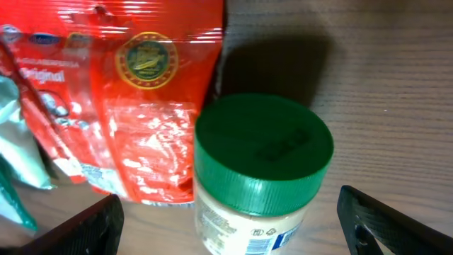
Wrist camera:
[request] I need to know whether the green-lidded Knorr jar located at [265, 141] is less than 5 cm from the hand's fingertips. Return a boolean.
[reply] True
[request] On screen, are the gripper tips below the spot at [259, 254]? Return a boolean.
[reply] False
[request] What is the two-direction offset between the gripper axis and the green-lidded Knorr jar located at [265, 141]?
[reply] Right by 1.8 cm, then up by 2.2 cm
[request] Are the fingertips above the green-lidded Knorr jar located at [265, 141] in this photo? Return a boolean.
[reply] False
